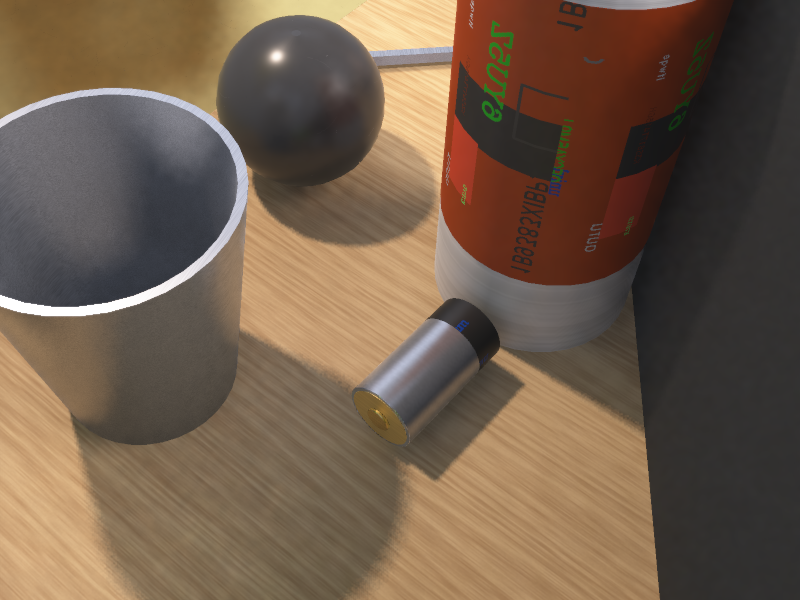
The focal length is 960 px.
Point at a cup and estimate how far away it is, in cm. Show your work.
Pixel: (115, 235)
Opposite edges: (124, 88), (124, 443)
Apparent size = 443 - 88 = 355 px
Physical size: about 11.6 cm
Distance = focal length * physical size / apparent size = 960 * 11.6 / 355 = 31.4 cm
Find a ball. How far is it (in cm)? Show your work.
Pixel: (301, 100)
Opposite edges: (256, 27), (348, 171)
Apparent size = sqrt((348 - 256)^2 + (171 - 27)^2) = 171 px
Physical size: about 6.4 cm
Distance = focal length * physical size / apparent size = 960 * 6.4 / 171 = 35.9 cm
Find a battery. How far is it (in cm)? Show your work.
Pixel: (426, 371)
Opposite edges: (370, 427), (483, 314)
Apparent size = sqrt((483 - 370)^2 + (427 - 314)^2) = 160 px
Physical size: about 5.5 cm
Distance = focal length * physical size / apparent size = 960 * 5.5 / 160 = 33.0 cm
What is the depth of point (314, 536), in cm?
31.0
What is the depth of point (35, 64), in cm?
174.1
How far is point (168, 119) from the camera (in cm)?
29.9
